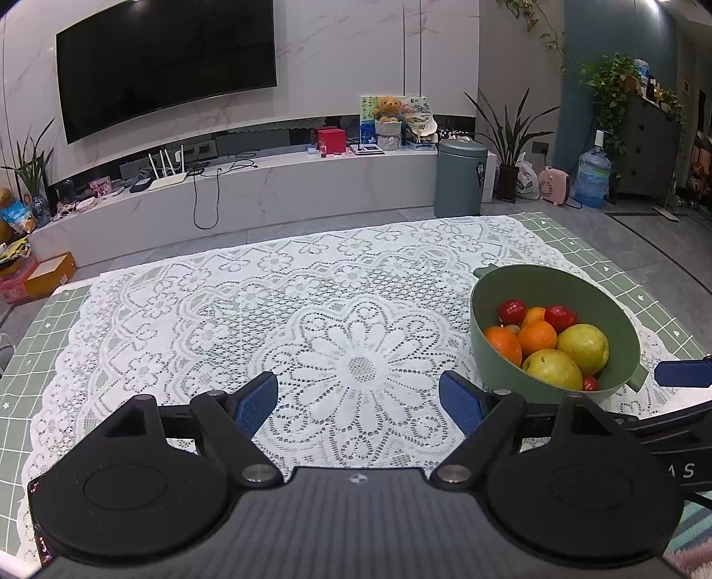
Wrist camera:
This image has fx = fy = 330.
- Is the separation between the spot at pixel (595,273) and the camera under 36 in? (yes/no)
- yes
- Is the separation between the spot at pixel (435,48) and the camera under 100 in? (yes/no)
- yes
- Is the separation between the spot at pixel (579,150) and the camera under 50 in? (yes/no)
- no
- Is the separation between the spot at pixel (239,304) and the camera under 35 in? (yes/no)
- yes
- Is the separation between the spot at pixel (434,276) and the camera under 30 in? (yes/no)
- yes
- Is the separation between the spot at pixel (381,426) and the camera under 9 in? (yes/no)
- no
